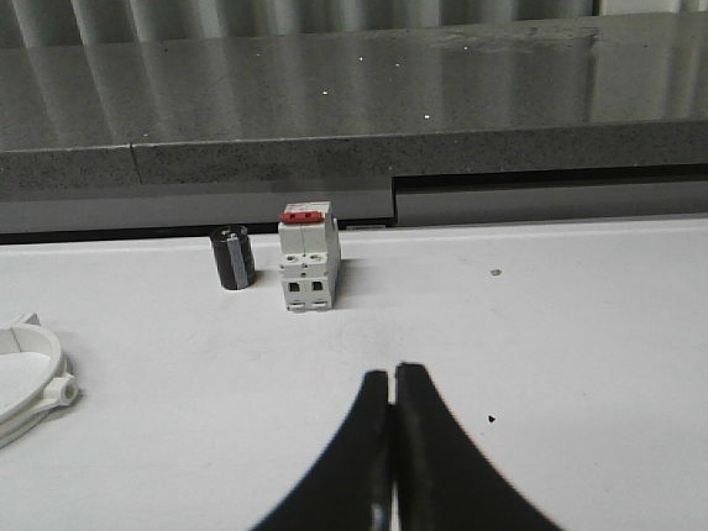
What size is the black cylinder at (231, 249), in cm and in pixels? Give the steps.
Physical size ≈ 5.1 cm
Edge pixels: (227, 226), (240, 288)
Apparent size = √((240 − 227)² + (288 − 226)²) = 63 px
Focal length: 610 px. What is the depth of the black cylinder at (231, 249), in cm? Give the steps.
Depth = focal length × physical size ÷ apparent size = 610 × 5.1 ÷ 63 = 49.4 cm
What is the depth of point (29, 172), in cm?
55.7
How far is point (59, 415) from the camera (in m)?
0.385
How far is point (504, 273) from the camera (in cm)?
49.8
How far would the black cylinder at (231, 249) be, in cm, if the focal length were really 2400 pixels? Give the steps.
Depth = focal length × physical size ÷ apparent size = 2400 × 5.1 ÷ 63 = 194.3 cm
